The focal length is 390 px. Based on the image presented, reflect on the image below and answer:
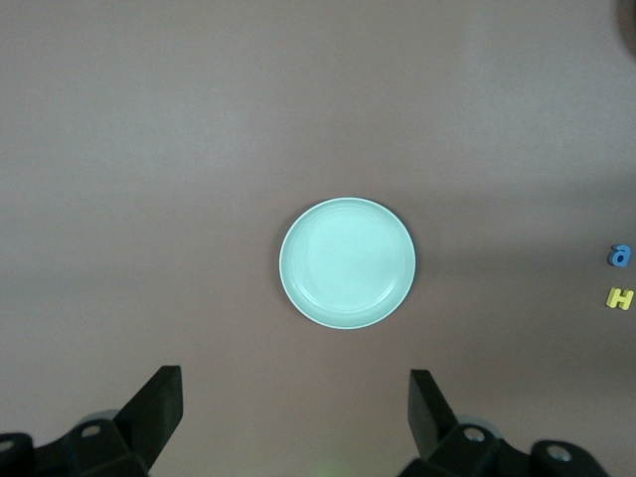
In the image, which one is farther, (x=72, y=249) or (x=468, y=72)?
(x=72, y=249)

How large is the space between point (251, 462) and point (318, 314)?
0.998 ft

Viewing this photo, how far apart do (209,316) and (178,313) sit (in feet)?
0.161

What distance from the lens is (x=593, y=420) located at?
2.121 ft

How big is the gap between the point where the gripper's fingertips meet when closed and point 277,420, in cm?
54.2

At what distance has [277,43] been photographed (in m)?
0.527

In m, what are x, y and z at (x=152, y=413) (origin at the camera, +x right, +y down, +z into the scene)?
(-0.055, 0.056, 0.124)

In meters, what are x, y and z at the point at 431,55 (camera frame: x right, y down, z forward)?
(0.153, -0.260, 0.531)

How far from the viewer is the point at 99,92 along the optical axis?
540 millimetres

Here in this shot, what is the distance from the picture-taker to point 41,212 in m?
0.575

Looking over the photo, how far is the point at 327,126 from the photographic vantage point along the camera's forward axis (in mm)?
550

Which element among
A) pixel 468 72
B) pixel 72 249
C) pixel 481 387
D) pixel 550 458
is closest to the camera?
pixel 550 458

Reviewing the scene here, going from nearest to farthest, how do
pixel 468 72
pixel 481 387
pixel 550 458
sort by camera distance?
pixel 550 458 < pixel 468 72 < pixel 481 387

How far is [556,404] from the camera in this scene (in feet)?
2.100

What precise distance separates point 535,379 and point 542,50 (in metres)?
0.505

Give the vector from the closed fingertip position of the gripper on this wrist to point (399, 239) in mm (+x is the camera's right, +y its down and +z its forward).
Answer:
(127, -66, 405)

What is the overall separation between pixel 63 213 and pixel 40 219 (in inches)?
1.46

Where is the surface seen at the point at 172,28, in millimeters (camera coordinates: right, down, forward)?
(-204, -294, 523)

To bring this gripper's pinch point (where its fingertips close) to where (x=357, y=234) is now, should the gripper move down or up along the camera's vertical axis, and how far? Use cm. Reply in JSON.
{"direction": "up", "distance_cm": 7.5}

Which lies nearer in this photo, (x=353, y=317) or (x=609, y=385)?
(x=353, y=317)

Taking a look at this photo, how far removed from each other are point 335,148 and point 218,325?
0.330m

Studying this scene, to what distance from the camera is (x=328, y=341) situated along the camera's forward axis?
24.29 inches

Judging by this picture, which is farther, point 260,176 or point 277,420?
point 277,420

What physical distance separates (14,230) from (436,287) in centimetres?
65.2

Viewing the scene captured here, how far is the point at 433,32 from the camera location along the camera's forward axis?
52.5cm

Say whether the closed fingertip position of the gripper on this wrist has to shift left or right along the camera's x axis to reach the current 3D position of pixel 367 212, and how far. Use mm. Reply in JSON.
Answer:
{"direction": "right", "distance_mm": 78}

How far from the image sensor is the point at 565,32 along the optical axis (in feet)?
1.722
